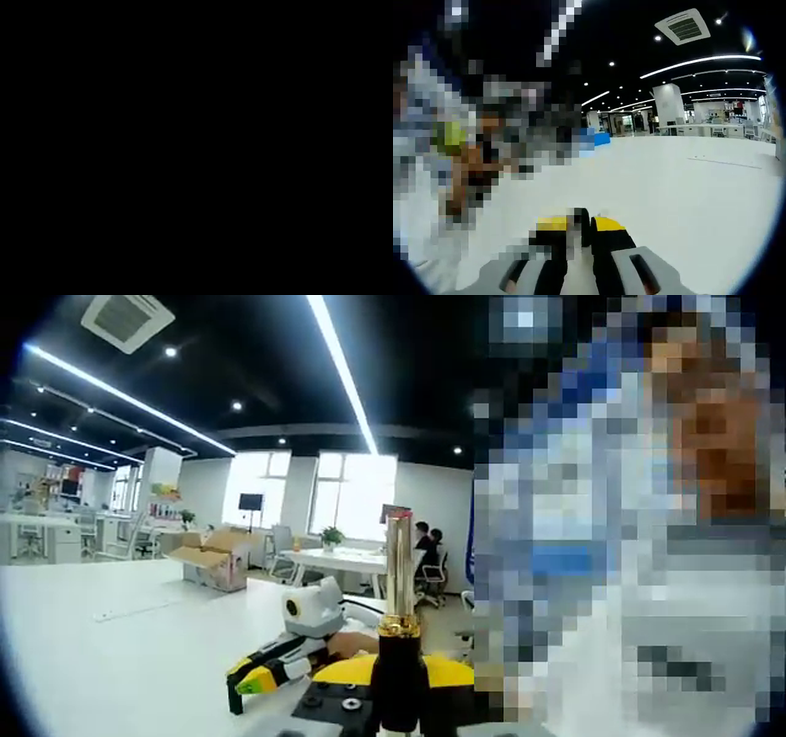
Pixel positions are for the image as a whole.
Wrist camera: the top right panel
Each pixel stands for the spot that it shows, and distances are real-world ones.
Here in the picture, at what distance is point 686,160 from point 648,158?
14.6 centimetres

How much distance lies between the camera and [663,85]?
465.5 cm

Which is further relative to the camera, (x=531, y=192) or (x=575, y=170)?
(x=575, y=170)

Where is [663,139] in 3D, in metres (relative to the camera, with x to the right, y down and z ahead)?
(0.585, -0.108, 0.809)

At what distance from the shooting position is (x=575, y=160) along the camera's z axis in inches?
24.14

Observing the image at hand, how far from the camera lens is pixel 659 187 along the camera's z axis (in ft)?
0.713

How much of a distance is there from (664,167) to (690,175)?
9.3 centimetres

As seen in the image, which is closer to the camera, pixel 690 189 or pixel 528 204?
pixel 690 189

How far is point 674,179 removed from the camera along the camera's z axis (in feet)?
0.748

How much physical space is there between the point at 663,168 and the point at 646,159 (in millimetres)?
116

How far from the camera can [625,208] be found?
0.601ft

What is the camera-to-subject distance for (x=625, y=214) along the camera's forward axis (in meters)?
0.170

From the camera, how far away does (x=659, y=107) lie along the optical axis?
5.185 meters

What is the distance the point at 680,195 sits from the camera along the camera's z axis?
17.0 centimetres

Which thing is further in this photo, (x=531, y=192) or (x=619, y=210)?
(x=531, y=192)

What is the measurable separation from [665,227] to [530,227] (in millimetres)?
192

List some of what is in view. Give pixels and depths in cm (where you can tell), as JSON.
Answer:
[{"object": "white table", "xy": [688, 184], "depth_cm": 18.9}, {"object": "small dark cap", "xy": [584, 220]}]

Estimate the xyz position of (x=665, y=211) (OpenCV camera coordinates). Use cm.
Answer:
(11.8, 8.3, 14.7)
